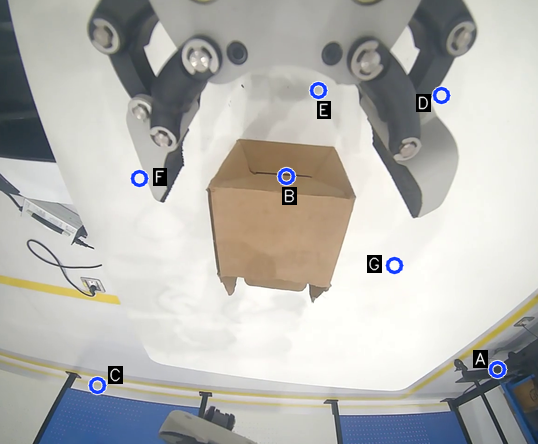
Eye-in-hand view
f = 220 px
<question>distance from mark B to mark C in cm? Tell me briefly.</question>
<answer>Close to 365.9 cm.</answer>
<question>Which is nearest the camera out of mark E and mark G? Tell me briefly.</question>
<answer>Mark E, it seems.</answer>
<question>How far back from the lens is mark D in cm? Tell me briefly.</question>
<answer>It's 14.6 cm away.</answer>
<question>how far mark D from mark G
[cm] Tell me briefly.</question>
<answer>I get 18.7 cm.</answer>
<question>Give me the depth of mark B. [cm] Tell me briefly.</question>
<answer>About 13.5 cm.</answer>
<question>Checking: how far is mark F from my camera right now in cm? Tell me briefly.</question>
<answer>That's 21.7 cm.</answer>
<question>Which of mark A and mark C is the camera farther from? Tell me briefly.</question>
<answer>Mark C lies farther out.</answer>
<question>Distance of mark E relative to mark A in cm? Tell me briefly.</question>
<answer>I'd say 272.7 cm.</answer>
